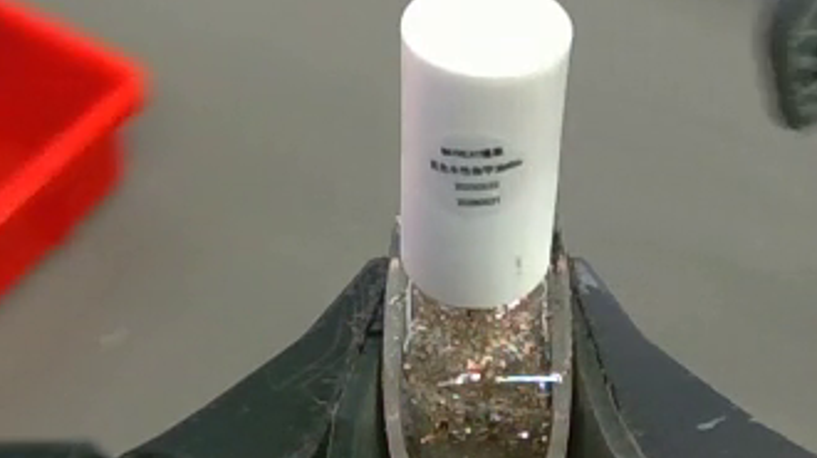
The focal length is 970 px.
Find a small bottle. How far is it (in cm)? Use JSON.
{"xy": [479, 273], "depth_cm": 9.7}
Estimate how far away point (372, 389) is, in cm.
10.0
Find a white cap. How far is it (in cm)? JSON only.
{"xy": [486, 43], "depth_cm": 8.3}
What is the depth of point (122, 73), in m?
0.49
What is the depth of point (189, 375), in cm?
47.4
